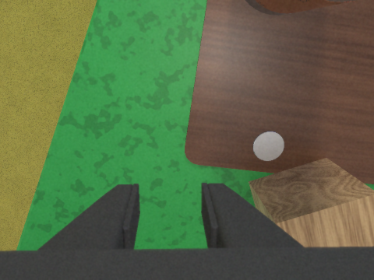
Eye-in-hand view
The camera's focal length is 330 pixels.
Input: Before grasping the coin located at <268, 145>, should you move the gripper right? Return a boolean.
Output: true
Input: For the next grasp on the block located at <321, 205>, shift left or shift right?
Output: right
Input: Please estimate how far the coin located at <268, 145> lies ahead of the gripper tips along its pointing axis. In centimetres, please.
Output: 9.9 cm
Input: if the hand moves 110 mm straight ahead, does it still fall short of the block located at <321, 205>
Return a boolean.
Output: false
